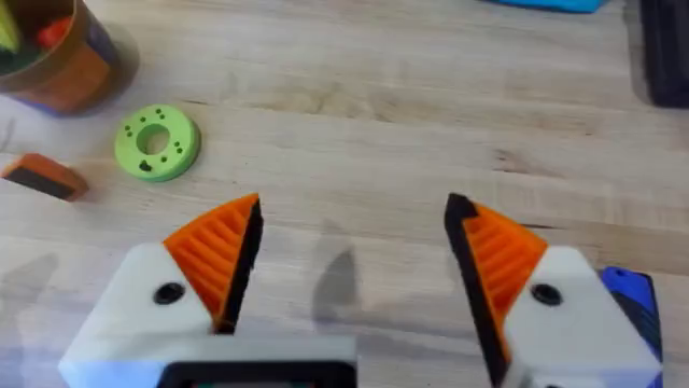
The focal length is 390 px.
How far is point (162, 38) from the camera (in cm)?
49.9
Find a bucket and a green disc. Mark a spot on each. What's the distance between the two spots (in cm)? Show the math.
Bucket: pixel (62, 82), depth: about 41.0 cm
Green disc: pixel (162, 166), depth: about 42.7 cm
Gap in the image plane: about 12.9 cm
Depth gap = 42.7 - 41.0 = 1.7 cm
Total distance = sqrt(gap in the image plane^2 + depth gap^2) = sqrt(12.9^2 + 1.7^2) = 13.0 cm
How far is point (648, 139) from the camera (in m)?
0.442
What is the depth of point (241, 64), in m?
0.485
